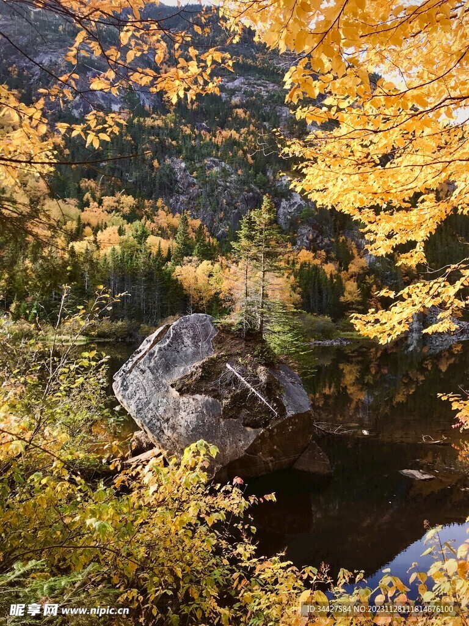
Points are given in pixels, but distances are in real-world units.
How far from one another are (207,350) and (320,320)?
4080 centimetres

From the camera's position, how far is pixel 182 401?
984 cm

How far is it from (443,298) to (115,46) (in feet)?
14.4

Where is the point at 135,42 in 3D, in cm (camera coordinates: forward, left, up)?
(307, 94, 258)

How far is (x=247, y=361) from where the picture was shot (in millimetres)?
11047

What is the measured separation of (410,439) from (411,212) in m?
11.8

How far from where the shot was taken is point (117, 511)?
2.64 meters

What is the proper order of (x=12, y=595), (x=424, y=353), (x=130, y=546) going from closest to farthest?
(x=12, y=595), (x=130, y=546), (x=424, y=353)

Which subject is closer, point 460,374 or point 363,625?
point 363,625

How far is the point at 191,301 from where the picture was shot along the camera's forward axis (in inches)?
1834

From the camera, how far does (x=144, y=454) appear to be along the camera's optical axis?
9594 mm

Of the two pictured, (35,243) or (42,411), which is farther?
(42,411)

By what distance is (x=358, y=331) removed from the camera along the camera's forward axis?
15.9 feet

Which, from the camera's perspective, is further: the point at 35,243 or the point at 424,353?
the point at 424,353

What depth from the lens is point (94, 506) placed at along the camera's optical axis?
7.59ft

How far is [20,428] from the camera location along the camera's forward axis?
300 centimetres

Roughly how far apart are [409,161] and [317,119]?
1.08 metres

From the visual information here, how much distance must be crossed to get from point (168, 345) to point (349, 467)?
744cm

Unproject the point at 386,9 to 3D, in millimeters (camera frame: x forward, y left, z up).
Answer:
(2404, -1134, 2267)

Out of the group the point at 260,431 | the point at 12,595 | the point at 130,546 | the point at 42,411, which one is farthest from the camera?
the point at 260,431

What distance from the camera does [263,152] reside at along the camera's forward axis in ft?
15.4

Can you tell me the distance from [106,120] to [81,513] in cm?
362

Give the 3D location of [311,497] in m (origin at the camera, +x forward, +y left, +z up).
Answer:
(9.20, -2.21, -5.28)
